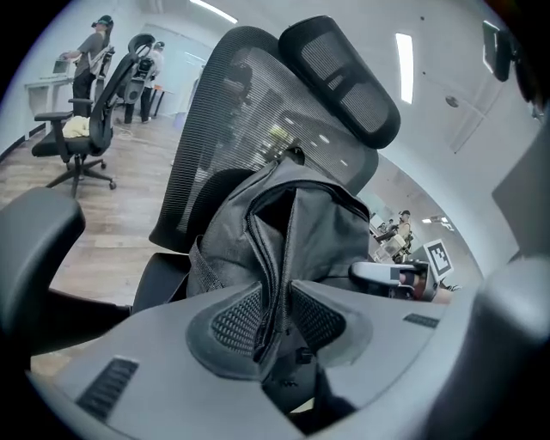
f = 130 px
**What is the distance between the camera and pixel column 200, row 131 (inches)? Reply in plain English.**
It's roughly 7.1 in from the lens.

**Distance, pixel column 174, row 190 to pixel column 375, row 202 (inches)? Reply in plain English.**
Close to 191.5 in.

**From the camera, how far is pixel column 376, row 198 (inches)? Reply in plain English.**
Somewhere near 141.1 in.

**At what distance from the camera does pixel column 235, row 132 appear (inches)? Reply in plain English.**
About 8.1 in from the camera.

**Along the viewing direction, how far away is pixel column 174, row 190 (inches)? Reply in plain English.**
Looks like 7.9 in.

